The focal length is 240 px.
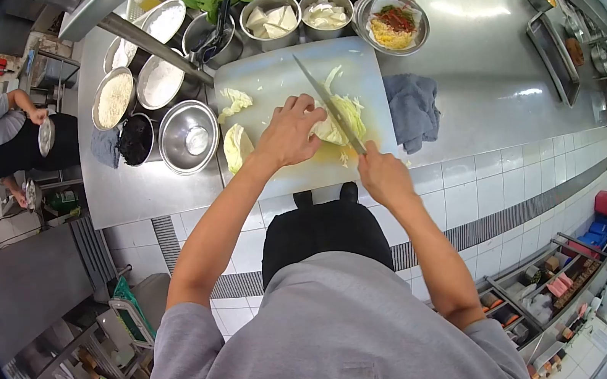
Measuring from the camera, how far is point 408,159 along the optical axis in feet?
1.759

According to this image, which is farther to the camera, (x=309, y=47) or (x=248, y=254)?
(x=248, y=254)

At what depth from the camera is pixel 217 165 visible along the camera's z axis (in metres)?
0.575

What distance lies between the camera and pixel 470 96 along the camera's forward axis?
496 mm

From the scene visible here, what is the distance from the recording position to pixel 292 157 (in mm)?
388

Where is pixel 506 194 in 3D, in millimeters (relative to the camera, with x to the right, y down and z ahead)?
(1651, 45, 1382)

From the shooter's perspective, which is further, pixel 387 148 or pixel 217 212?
pixel 387 148

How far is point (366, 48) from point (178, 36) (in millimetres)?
482

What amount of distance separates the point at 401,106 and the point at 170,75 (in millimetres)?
596

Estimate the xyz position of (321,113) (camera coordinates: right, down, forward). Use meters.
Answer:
(0.032, -0.135, 0.402)

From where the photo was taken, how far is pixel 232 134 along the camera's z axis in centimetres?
47.0

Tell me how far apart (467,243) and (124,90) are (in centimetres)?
216.3

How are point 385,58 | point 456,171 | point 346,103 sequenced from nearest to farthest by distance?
point 346,103 → point 385,58 → point 456,171

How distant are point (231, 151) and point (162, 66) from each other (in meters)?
0.338

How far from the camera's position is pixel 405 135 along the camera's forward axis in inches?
20.11

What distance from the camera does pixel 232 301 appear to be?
154.6 centimetres

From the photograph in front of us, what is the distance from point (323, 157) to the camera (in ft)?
1.701

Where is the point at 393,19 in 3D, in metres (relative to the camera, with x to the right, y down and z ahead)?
(0.204, -0.391, 0.407)

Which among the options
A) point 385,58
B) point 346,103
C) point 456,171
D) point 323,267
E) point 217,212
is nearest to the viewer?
point 217,212

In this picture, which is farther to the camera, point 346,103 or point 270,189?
point 270,189

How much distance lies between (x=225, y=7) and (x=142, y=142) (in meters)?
0.360

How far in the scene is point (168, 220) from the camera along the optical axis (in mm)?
1543

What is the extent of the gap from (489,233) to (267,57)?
6.546ft
